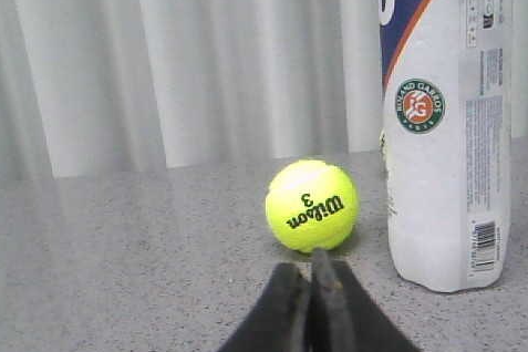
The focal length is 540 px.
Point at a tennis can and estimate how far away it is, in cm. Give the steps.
Pixel: (443, 121)
Edges: (383, 112), (509, 112)
Size in the image = 509 - 383 = 126 px
Actual size ≈ 6.8 cm
Distance from the camera = focal length * actual size / size in the image = 540 * 6.8 / 126 = 29.1 cm
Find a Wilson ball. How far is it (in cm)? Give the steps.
Pixel: (310, 206)
Edges: (264, 211), (358, 199)
Size in the image = sqrt((358 - 264)^2 + (211 - 199)^2) = 95 px
Actual size ≈ 6.7 cm
Distance from the camera = focal length * actual size / size in the image = 540 * 6.7 / 95 = 38.1 cm
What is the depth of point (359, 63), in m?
0.638
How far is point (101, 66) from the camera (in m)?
0.663
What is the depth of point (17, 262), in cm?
43.5
